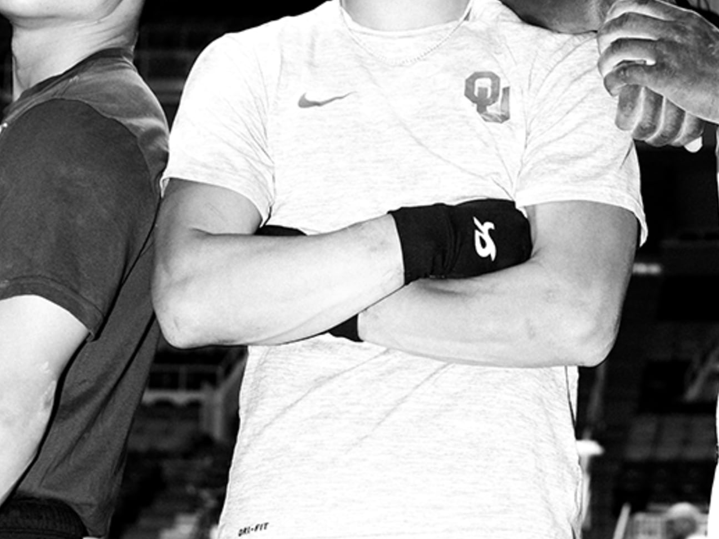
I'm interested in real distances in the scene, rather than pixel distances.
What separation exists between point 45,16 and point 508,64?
2.05ft

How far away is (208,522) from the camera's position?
2131cm

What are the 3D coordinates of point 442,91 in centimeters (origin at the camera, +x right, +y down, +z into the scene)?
(10, -21, 211)

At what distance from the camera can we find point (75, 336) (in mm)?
2047

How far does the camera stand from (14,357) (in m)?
2.00

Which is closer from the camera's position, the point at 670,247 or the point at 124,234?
the point at 124,234

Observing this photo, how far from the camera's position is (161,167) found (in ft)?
7.41

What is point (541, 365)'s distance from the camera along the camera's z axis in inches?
78.1

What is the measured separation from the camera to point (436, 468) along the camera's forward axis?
6.30 feet

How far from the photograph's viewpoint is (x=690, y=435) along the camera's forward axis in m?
25.0

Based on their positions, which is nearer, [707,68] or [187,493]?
[707,68]

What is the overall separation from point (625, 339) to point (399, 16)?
80.7ft

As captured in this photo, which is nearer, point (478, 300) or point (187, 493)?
point (478, 300)

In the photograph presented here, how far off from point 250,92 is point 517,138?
335mm

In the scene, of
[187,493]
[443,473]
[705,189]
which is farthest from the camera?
[705,189]

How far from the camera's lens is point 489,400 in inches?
78.1

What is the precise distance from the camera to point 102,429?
219 centimetres

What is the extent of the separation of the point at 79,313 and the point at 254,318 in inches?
8.4

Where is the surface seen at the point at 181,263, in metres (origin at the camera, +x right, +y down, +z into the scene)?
(-0.20, -0.01, 2.05)

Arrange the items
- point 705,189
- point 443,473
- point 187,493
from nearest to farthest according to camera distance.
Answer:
point 443,473 → point 187,493 → point 705,189

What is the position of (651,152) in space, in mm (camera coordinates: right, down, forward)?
(4252, -1701, 25645)

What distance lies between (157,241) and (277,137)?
191 millimetres

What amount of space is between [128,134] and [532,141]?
1.63 ft
